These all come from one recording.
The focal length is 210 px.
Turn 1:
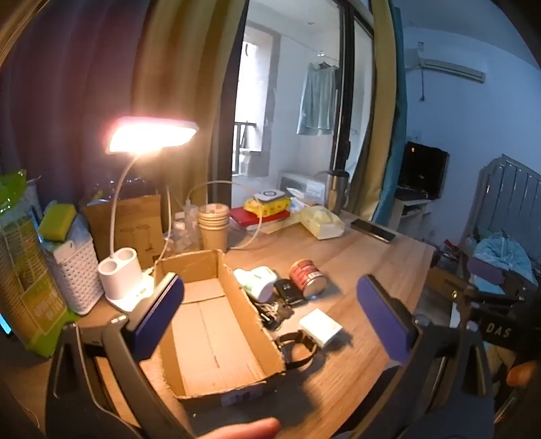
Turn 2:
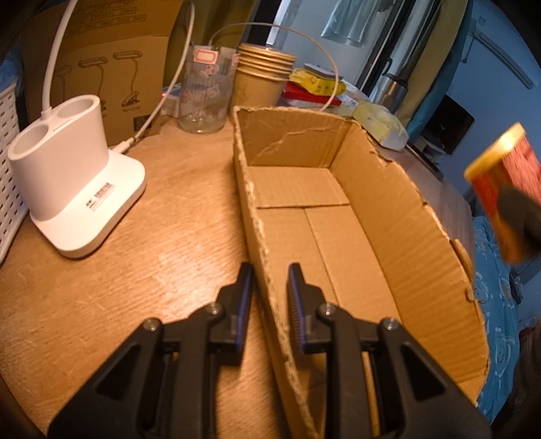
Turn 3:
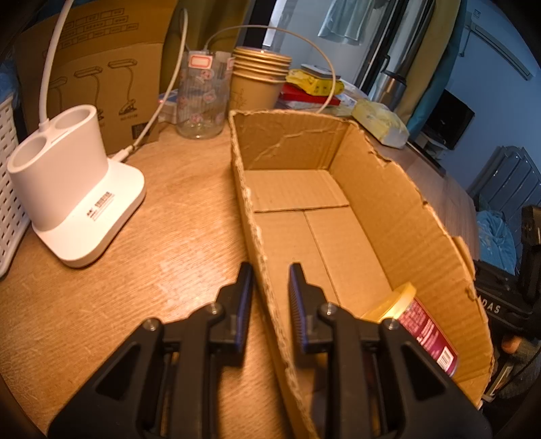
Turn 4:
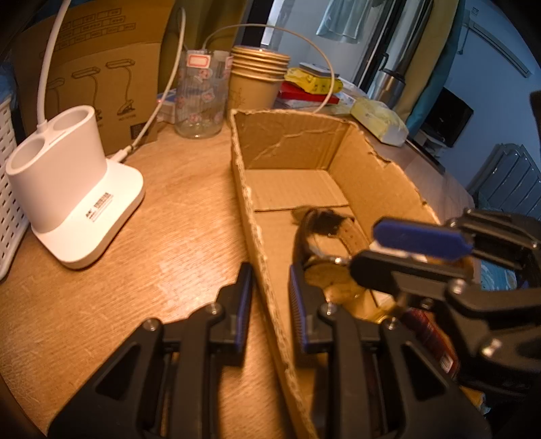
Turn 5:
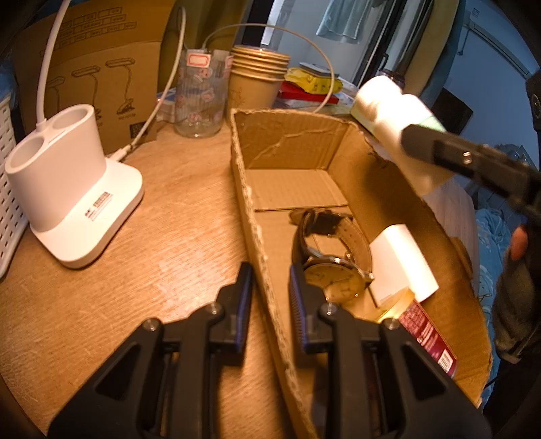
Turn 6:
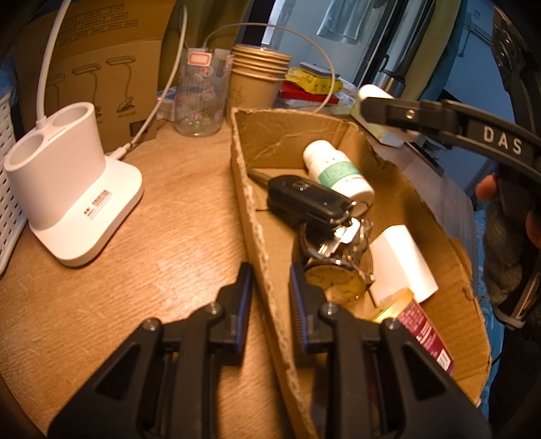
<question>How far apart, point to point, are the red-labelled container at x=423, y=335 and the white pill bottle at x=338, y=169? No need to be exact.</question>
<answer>14 centimetres</answer>
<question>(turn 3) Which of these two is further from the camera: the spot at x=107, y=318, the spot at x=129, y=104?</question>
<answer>the spot at x=129, y=104</answer>
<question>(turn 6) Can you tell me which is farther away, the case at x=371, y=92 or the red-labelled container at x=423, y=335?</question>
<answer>the case</answer>
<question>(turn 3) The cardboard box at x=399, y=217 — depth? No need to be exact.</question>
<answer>15 centimetres</answer>
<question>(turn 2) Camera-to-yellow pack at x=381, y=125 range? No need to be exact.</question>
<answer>36 centimetres</answer>
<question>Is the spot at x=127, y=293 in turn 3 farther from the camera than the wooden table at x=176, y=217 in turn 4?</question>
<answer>no</answer>
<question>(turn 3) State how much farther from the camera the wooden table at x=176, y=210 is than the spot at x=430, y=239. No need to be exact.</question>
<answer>4 centimetres</answer>
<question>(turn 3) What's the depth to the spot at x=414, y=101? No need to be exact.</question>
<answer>78 centimetres</answer>
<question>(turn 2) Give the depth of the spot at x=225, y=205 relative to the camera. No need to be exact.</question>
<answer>17 centimetres</answer>
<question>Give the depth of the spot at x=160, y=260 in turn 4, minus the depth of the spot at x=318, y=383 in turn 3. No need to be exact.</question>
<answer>3 centimetres</answer>
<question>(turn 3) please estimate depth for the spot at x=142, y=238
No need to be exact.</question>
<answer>13 centimetres</answer>
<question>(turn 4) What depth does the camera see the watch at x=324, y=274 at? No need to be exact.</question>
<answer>12 centimetres</answer>
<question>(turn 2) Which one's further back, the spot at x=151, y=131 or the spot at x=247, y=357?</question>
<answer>the spot at x=151, y=131</answer>
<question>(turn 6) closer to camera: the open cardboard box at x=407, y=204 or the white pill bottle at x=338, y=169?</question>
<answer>the open cardboard box</answer>
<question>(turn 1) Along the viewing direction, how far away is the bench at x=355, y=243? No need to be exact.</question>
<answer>58 centimetres</answer>
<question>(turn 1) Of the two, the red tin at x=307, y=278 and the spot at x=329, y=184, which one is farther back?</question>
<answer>the spot at x=329, y=184</answer>
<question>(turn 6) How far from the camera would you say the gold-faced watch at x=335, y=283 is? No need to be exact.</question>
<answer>12 centimetres</answer>
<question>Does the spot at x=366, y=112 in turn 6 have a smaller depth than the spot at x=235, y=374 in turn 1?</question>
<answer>yes</answer>
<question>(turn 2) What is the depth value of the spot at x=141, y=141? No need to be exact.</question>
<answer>19 centimetres</answer>
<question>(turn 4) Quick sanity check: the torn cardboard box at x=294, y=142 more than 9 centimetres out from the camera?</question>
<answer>yes</answer>
